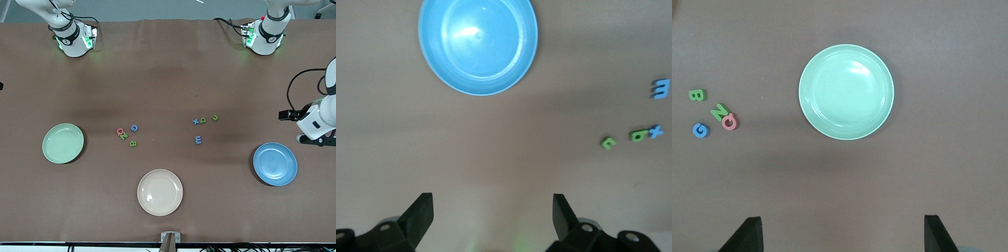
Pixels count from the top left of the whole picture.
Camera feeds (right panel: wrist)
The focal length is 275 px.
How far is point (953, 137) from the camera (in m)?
0.601
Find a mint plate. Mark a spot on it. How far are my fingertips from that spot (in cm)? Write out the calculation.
Where the fingertips would meet: at (843, 221), depth ≈ 16.4 cm
Mint plate: at (846, 91), depth ≈ 58.7 cm
Forward = object depth - fingertip depth = 58.7 - 16.4 = 42.3 cm
Right of the fingertips ≈ -2.2 cm
Down from the fingertips ≈ -12.2 cm
Distance = sqrt(forward^2 + right^2 + down^2) = sqrt(42.3^2 + (-2.2)^2 + (-12.2)^2) = 44.1 cm
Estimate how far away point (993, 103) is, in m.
0.587
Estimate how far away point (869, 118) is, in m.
0.590
